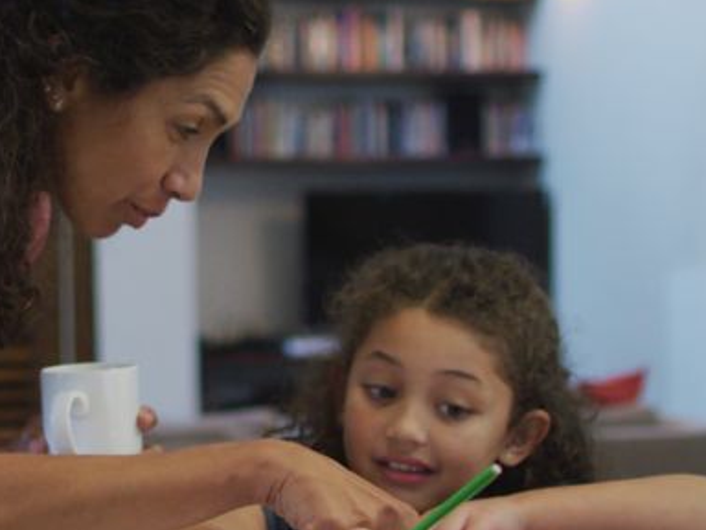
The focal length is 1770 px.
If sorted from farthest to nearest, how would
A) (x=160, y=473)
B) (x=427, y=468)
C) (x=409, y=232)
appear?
1. (x=409, y=232)
2. (x=427, y=468)
3. (x=160, y=473)

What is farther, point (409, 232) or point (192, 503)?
point (409, 232)

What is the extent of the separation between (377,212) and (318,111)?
1.58 feet

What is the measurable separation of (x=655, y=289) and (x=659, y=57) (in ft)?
2.79

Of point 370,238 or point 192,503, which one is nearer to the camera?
point 192,503

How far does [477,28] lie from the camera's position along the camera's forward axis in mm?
7514

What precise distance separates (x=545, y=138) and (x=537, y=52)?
0.37 metres

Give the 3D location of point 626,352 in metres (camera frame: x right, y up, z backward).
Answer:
(1.04, -0.34, -6.98)

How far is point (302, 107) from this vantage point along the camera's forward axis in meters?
7.33

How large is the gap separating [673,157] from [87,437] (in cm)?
535

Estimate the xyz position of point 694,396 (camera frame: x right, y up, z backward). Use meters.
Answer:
(1.14, -0.44, -6.15)

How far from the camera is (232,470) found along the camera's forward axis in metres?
1.19

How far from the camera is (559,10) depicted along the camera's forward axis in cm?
739

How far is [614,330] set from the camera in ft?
23.3

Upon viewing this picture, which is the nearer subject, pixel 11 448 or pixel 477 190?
pixel 11 448

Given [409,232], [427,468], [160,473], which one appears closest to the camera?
[160,473]

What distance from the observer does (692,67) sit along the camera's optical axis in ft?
21.1

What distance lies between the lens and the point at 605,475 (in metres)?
2.35

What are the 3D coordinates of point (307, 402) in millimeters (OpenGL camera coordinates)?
(-52, -157, -2032)

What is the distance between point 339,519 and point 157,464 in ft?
0.42

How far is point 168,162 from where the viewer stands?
4.49ft

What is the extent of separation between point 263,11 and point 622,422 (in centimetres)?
294

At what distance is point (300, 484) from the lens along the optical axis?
119 cm
